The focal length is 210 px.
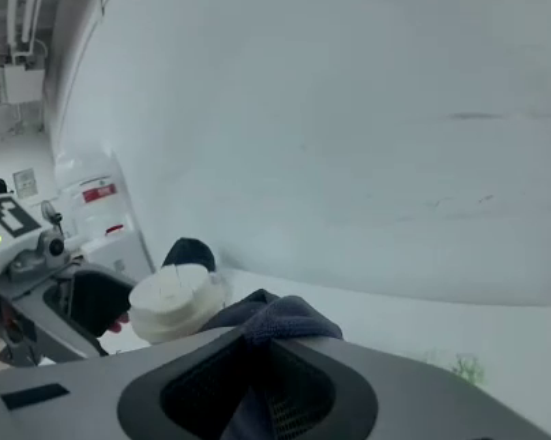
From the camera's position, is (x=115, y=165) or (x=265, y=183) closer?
(x=265, y=183)

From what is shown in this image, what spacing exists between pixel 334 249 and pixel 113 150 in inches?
47.62

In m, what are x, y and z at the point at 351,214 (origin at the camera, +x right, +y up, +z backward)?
(0.150, 0.011, -0.399)

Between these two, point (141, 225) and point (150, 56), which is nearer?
point (150, 56)

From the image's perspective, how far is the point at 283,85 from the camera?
0.383 meters

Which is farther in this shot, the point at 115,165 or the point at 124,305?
the point at 115,165

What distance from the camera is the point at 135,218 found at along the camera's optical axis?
0.980 metres

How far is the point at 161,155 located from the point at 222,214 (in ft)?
1.162

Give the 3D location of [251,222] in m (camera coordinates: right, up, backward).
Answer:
(-0.063, -0.007, -0.540)

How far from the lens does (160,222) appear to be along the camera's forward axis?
827mm

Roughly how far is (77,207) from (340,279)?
1.214 m

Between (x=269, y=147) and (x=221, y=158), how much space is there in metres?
0.154

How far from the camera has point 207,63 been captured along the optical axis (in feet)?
1.488

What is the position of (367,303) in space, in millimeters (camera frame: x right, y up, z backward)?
(184, -165, -379)

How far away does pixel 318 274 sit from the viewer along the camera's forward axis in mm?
479

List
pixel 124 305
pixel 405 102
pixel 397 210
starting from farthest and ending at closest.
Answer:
pixel 397 210, pixel 405 102, pixel 124 305

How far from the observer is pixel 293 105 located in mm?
387

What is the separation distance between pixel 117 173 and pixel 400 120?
1251mm

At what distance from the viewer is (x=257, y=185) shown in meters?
0.496

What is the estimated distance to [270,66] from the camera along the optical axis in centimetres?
38.0

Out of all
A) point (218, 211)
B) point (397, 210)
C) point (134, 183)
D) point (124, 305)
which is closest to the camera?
point (124, 305)

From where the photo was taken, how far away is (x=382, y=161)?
340 mm

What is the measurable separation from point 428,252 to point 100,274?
502 millimetres
